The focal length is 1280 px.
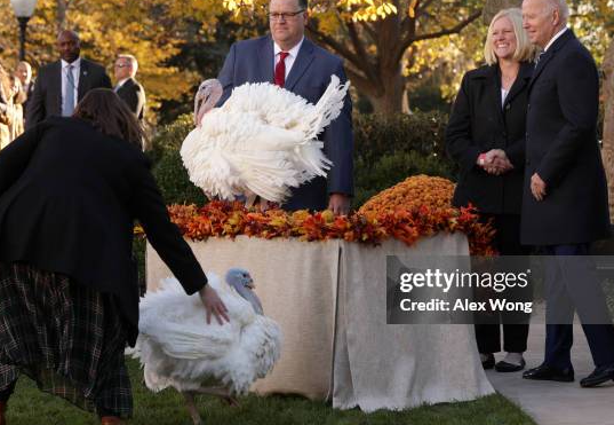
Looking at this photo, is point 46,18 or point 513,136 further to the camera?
point 46,18

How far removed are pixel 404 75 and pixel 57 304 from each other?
95.9 feet

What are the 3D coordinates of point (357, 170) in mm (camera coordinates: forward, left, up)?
(15078, -591, 497)

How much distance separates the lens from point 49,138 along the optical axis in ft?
18.4

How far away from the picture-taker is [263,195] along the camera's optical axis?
6550 mm

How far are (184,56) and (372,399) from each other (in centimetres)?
3238

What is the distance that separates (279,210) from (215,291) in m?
0.97

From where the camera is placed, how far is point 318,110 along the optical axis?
258 inches

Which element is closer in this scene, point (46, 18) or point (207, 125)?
point (207, 125)

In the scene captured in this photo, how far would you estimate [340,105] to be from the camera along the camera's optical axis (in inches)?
263

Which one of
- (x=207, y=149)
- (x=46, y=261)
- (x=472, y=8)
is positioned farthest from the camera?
(x=472, y=8)

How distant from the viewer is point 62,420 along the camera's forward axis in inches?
255

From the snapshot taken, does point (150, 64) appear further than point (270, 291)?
Yes

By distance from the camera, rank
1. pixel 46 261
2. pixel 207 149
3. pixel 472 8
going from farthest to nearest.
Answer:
pixel 472 8 > pixel 207 149 > pixel 46 261

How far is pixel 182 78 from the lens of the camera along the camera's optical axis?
3619cm

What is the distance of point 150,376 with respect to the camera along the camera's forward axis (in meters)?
6.13

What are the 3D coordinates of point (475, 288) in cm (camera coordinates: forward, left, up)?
(803, -105, -47)

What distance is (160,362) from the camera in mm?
5937

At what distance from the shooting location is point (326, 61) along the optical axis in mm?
7052

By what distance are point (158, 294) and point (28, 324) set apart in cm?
66

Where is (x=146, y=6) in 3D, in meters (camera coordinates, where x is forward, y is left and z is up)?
(32.85, 4.09, 5.26)

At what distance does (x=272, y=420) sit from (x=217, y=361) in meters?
0.63

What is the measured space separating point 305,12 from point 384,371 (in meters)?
2.01
